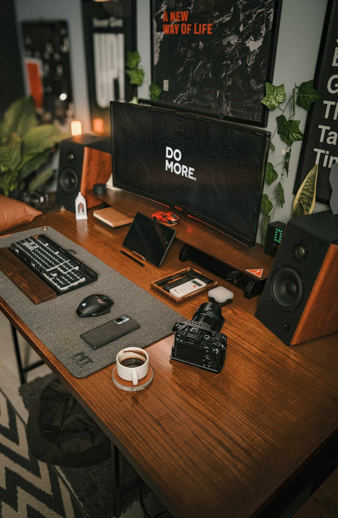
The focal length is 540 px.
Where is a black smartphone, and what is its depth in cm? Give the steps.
Location: (110, 331)
Endpoints: (85, 340), (138, 322)
Apparent size = sqrt((138 - 85)^2 + (340 - 322)^2) = 56 px
True size: about 15.7 cm
Distance from the camera = focal length * true size / apparent size = 540 * 15.7 / 56 = 151.4 cm
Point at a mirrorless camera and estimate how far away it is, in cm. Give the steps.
Location: (201, 339)
Endpoints: (196, 366), (209, 302)
Apparent size = sqrt((209 - 196)^2 + (366 - 302)^2) = 65 px
True size: about 17.4 cm
Distance from the camera = focal length * true size / apparent size = 540 * 17.4 / 65 = 144.6 cm
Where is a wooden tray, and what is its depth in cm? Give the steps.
Location: (184, 296)
Endpoints: (151, 286), (216, 284)
Apparent size = sqrt((216 - 151)^2 + (286 - 284)^2) = 65 px
True size: about 20.8 cm
Distance from the camera = focal length * true size / apparent size = 540 * 20.8 / 65 = 172.8 cm
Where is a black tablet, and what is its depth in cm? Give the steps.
Location: (149, 238)
Endpoints: (131, 223), (166, 253)
Apparent size = sqrt((166 - 131)^2 + (253 - 223)^2) = 46 px
True size: about 16.0 cm
Distance from the camera = focal length * true size / apparent size = 540 * 16.0 / 46 = 187.8 cm
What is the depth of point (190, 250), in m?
1.915
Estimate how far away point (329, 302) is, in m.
1.503
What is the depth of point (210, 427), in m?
1.301
